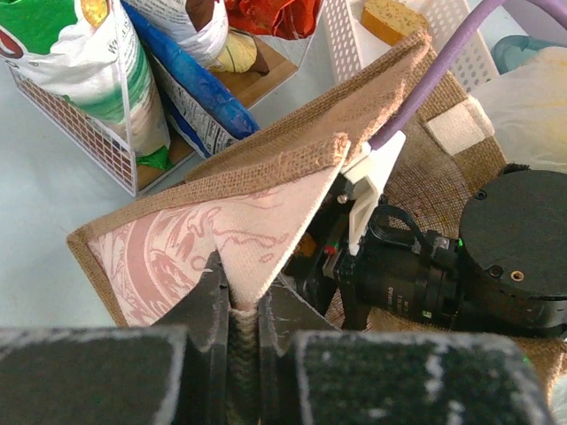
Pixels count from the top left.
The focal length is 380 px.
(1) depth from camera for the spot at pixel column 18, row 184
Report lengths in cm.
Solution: I'd estimate 36.1 cm.
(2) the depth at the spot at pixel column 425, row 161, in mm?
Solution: 275 mm or so.
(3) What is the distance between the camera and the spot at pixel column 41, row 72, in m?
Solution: Its depth is about 0.253 m.
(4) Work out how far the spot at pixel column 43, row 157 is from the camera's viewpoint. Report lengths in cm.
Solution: Somewhere near 38.2 cm.
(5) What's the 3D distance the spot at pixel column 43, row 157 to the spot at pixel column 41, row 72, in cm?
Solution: 16.0 cm
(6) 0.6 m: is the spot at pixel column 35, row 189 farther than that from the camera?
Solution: no
